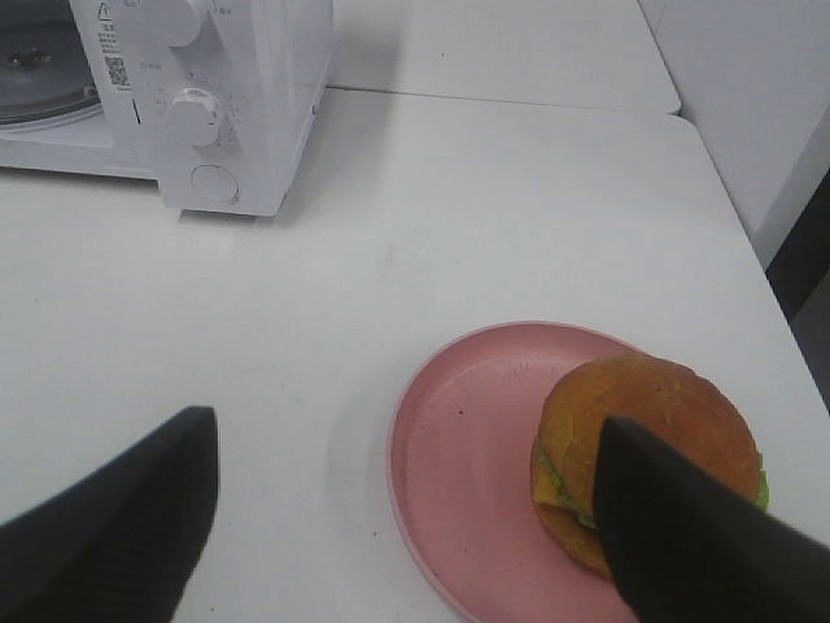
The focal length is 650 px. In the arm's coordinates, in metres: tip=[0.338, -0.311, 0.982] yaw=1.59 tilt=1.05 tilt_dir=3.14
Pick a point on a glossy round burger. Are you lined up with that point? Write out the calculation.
Glossy round burger: pixel (662, 399)
Going straight down, the gripper lands: below the picture
Error right in the picture ≈ 0.120 m
Error up in the picture ≈ 0.093 m
Picture right, in the arm's axes = (cos(yaw), sin(yaw)) = (cos(1.59), sin(1.59)) = (-0.019, 1.000)
Picture up, in the arm's axes = (-sin(yaw), cos(yaw)) = (-1.000, -0.019)
Move = error right × picture right + error up × picture up = 0.120 × (-0.019, 1.000) + 0.093 × (-1.000, -0.019) = (-0.095, 0.118) m
New position = tip + move = (0.338, -0.311) + (-0.095, 0.118) = (0.243, -0.193) m
Distance to move = √((-0.095)² + 0.118²) = 0.151 m
Lined up (within 0.02 m)? 0.151 ≥ 0.02, so no
